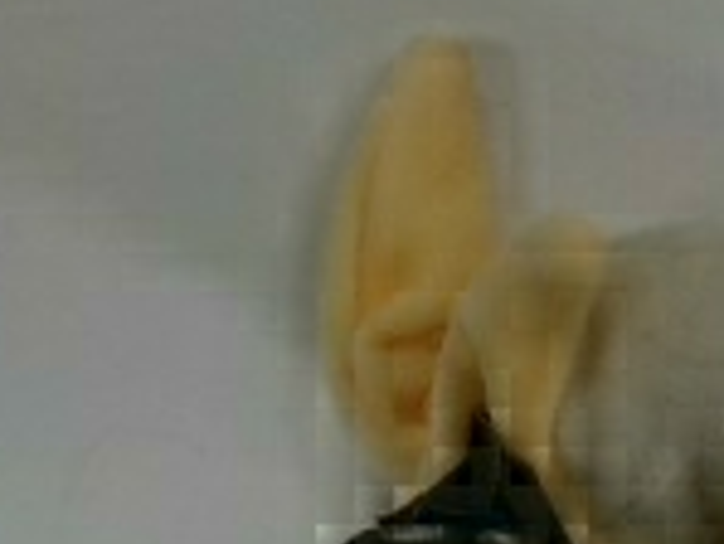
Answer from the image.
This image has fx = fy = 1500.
The camera sees pixel (512, 478) at a depth of 155mm.
The camera sees pixel (439, 536) at a depth of 137mm.
The camera sees pixel (400, 439) at a depth of 187mm.
